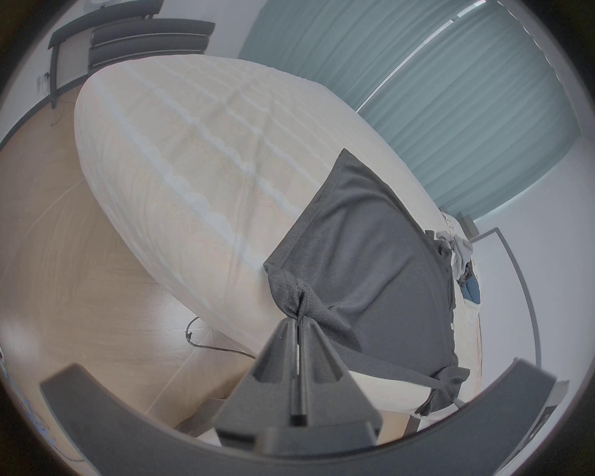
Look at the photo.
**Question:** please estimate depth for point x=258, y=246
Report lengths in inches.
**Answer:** 6 inches

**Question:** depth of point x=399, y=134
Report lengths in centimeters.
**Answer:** 119 centimeters

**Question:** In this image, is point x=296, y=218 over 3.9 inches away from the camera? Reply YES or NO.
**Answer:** YES

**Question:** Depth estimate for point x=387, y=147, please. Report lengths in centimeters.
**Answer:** 85 centimeters

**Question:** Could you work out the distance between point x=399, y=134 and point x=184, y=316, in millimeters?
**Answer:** 1965 millimeters

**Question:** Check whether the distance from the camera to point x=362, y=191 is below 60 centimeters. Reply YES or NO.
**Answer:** YES

